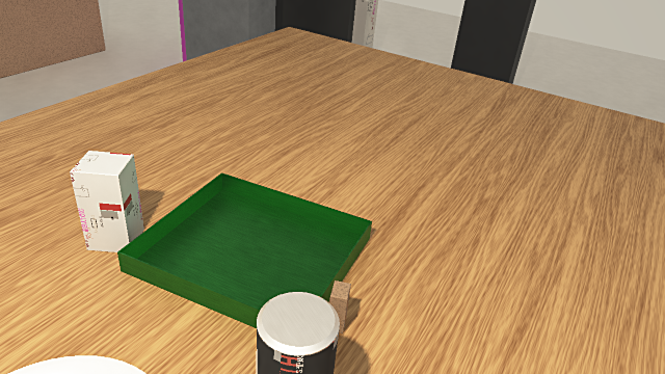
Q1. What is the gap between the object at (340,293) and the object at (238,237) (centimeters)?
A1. 1.0

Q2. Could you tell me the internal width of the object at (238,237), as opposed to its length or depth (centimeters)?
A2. 20.6

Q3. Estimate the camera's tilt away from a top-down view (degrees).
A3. 58

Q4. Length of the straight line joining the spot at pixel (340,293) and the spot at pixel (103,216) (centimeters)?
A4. 29.7

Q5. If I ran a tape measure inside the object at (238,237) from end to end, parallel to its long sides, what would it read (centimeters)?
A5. 23.4

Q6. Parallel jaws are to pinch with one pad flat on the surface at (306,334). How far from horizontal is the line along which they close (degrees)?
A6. 90

